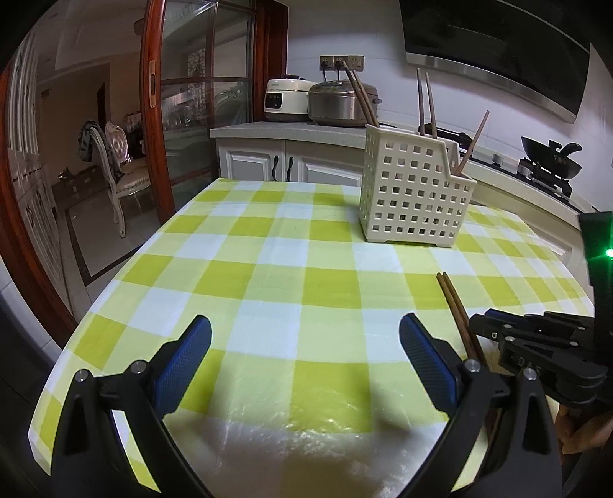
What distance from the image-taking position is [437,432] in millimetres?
110

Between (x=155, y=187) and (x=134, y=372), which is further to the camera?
(x=155, y=187)

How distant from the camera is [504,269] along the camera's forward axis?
10.33 inches

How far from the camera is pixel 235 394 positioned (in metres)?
0.14

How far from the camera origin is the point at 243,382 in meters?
0.15

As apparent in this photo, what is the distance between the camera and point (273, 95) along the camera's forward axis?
36.49 inches

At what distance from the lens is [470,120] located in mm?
786

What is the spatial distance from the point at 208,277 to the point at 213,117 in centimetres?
115.7

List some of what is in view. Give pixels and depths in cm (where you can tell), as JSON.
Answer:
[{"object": "chair", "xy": [131, 178], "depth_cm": 157.2}, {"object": "checked tablecloth", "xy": [268, 268], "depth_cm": 25.8}, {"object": "white perforated utensil basket", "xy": [416, 192], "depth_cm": 25.8}, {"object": "wok", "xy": [551, 153]}, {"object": "rice cooker", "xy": [340, 104], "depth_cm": 76.7}]

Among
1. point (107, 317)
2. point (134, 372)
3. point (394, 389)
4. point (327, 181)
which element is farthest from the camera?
point (327, 181)

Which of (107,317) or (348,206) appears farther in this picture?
(348,206)

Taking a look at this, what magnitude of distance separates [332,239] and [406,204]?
4.20 inches

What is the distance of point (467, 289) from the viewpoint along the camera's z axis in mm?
232

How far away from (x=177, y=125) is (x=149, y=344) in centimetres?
107.6

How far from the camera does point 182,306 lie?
0.20 m

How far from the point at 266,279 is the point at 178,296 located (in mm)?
96

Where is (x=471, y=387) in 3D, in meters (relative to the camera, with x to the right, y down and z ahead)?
(0.055, 0.044, 0.054)

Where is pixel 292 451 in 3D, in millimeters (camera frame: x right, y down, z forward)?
(-8, 125, 109)
